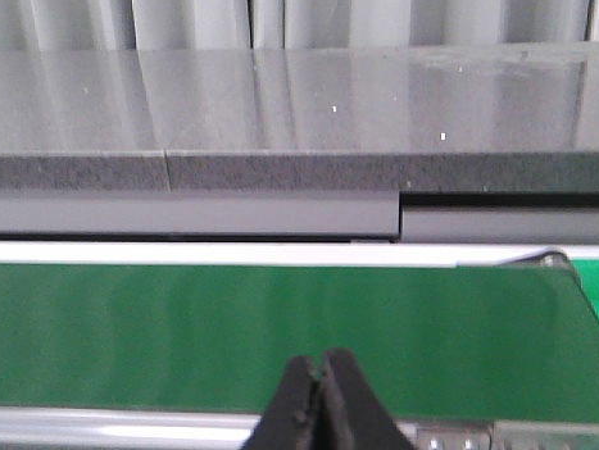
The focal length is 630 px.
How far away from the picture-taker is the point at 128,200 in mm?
645

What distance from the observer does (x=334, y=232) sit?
0.64m

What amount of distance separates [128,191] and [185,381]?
1.108 feet

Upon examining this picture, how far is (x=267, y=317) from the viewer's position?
1.263 feet

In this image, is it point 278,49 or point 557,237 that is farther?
point 278,49

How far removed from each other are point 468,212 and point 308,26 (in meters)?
0.69

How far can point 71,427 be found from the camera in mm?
320

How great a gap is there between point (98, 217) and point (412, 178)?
0.32m

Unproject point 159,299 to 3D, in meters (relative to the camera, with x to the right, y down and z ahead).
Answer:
(-0.090, 0.048, 0.409)

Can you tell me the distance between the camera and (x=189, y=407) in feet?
1.03

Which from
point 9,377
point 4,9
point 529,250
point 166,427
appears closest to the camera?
point 166,427

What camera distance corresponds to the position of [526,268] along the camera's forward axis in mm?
422

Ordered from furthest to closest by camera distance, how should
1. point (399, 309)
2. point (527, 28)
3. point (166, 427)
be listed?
1. point (527, 28)
2. point (399, 309)
3. point (166, 427)

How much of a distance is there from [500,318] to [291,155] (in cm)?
28.5

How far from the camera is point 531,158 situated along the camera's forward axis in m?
0.57

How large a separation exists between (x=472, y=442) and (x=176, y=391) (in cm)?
14.8

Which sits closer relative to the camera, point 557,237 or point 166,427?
point 166,427

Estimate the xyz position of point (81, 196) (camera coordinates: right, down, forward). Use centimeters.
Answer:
(-22.1, -2.9, 64.8)

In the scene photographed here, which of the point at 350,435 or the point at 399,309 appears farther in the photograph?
the point at 399,309

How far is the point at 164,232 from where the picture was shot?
0.66 m

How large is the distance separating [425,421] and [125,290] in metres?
0.22

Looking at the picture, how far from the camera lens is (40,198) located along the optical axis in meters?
0.65

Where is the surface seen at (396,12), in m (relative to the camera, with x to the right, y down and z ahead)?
(0.178, -0.388, 1.155)
